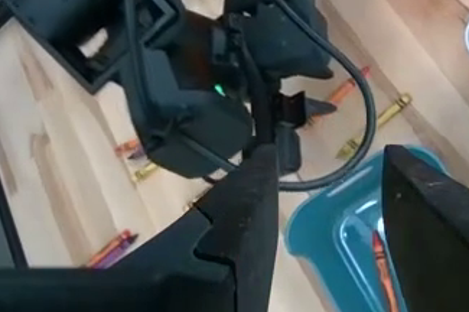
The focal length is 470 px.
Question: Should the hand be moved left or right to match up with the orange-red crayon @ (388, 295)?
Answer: Right

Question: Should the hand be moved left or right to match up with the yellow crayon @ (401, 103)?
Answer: Right

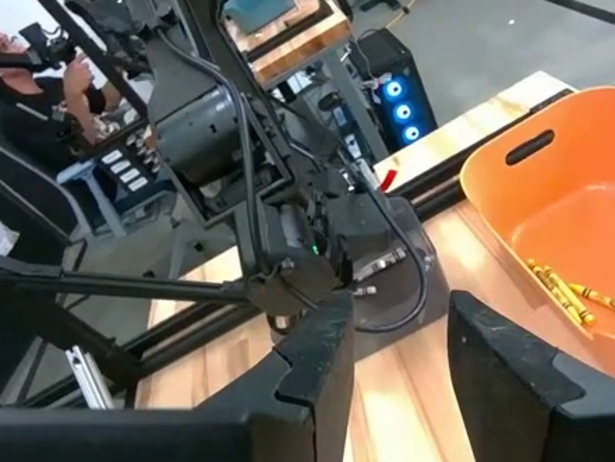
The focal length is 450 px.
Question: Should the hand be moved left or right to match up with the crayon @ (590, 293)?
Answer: Right

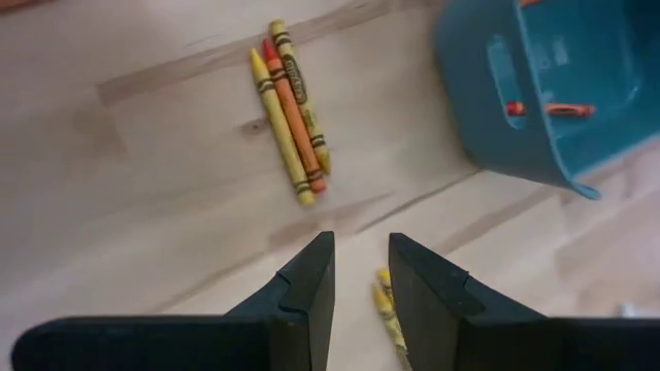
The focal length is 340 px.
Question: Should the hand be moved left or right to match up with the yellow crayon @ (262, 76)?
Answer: Left

